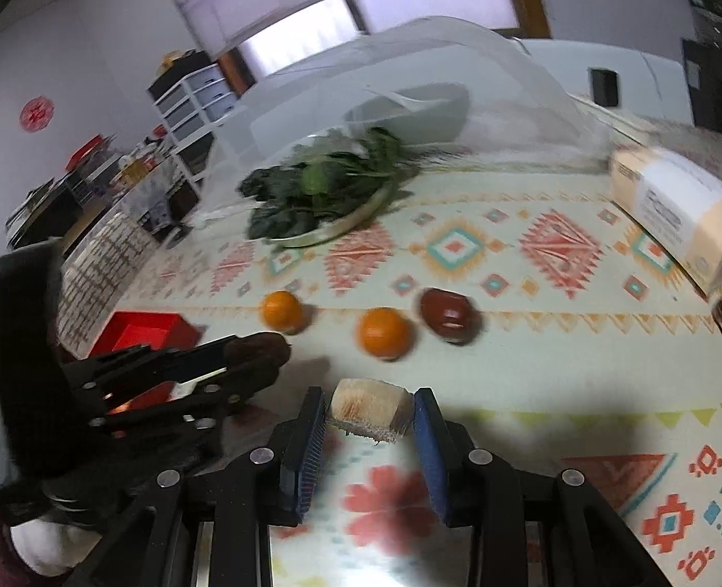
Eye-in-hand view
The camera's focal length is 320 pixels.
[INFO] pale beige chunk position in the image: (370, 410)
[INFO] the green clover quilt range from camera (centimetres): can't see any green clover quilt
